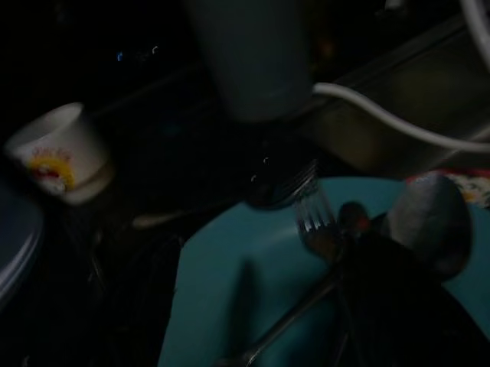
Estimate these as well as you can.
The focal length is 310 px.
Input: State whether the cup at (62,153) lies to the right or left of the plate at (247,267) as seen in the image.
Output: left
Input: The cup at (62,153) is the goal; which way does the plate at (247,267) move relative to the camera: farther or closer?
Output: farther
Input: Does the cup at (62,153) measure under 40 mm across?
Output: No.
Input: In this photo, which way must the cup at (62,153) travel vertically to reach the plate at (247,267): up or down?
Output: down
